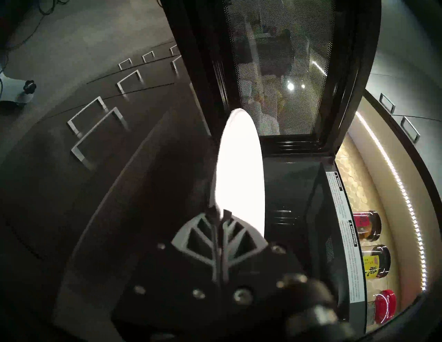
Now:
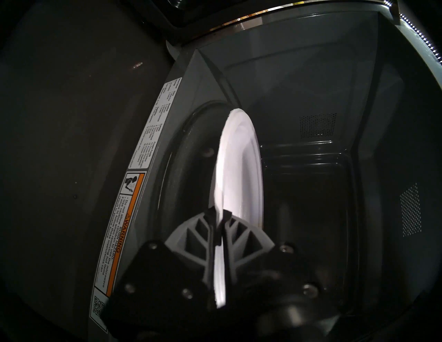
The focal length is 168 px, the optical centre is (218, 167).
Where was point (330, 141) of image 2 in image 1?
[290, 211]
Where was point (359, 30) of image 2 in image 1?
[310, 169]
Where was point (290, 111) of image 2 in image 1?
[270, 194]
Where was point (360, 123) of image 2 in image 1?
[306, 203]
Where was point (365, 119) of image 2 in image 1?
[309, 202]
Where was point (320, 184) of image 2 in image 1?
[283, 236]
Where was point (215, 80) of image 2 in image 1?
hidden
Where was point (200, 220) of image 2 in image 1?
on the gripper
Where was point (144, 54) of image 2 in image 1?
[214, 163]
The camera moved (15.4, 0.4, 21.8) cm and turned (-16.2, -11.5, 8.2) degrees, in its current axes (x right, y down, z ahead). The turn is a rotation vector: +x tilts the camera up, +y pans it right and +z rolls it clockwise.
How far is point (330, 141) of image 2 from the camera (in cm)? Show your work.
Match in image 1: (290, 211)
Lens distortion: too large to triangulate
Depth ≈ 33.3 cm
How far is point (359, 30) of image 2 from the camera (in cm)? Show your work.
Match in image 1: (310, 169)
Lens distortion: too large to triangulate
Depth ≈ 13.4 cm
